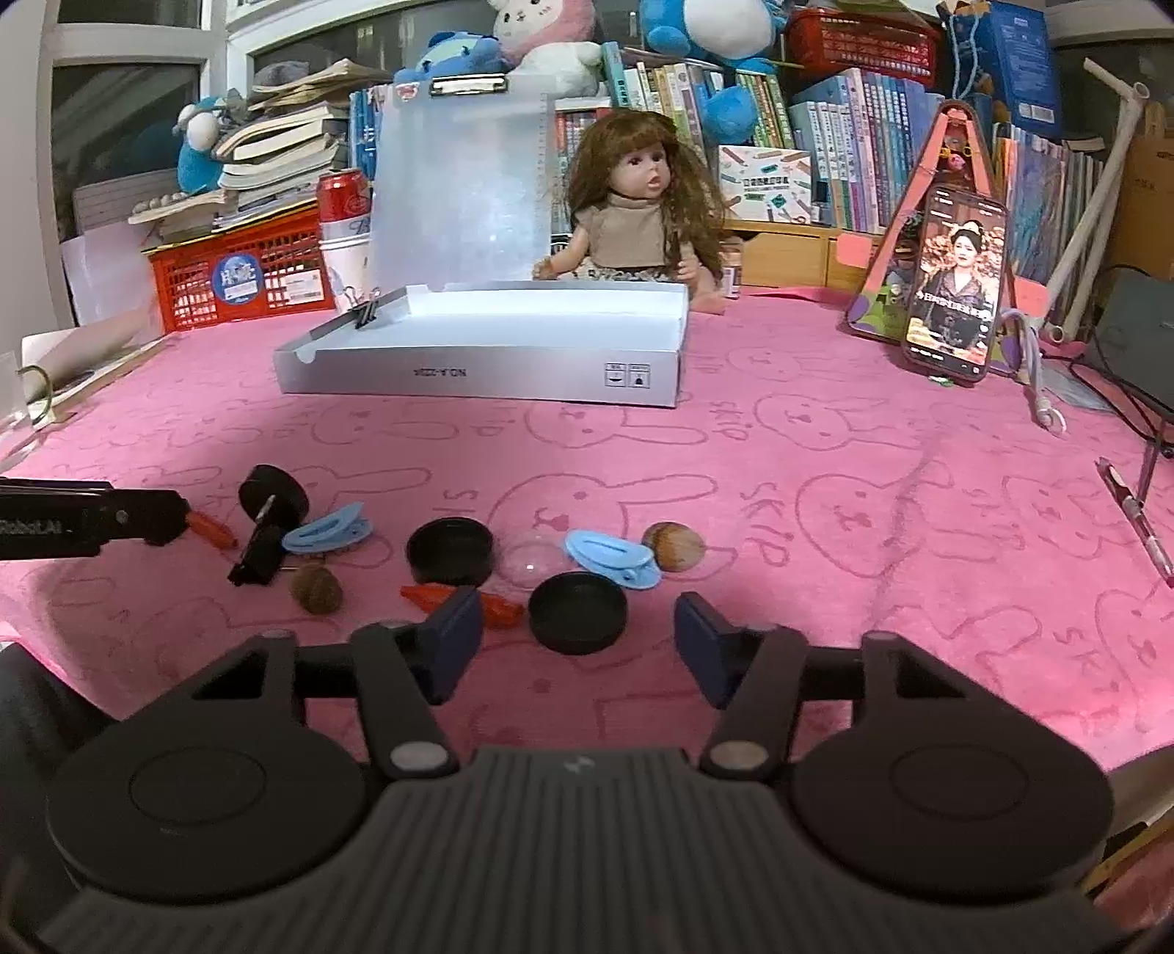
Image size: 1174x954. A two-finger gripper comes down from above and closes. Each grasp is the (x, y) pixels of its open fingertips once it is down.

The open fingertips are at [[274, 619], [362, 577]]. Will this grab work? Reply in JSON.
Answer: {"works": true}

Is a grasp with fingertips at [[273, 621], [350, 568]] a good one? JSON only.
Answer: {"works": true}

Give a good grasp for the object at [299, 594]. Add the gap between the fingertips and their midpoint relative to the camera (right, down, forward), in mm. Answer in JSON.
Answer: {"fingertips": [[272, 619], [366, 580]], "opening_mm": 40, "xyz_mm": [-97, 49, 184]}

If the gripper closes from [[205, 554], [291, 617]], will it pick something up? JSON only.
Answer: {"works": false, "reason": "slips"}

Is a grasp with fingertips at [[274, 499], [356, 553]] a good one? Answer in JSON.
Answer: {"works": true}

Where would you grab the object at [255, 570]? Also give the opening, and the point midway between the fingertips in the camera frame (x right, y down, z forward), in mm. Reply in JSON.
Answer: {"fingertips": [[229, 520], [389, 534]], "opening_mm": 89, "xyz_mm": [-122, 26, 217]}

